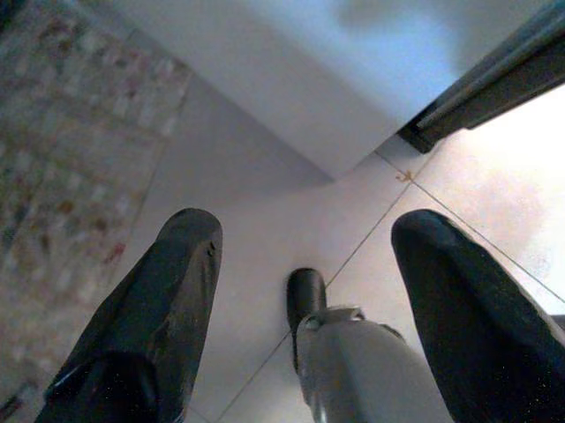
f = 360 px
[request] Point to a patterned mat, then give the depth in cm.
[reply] (62, 133), 65.6 centimetres
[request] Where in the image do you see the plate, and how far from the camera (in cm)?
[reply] not in this picture
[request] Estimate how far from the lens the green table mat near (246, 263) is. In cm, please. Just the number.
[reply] not in frame
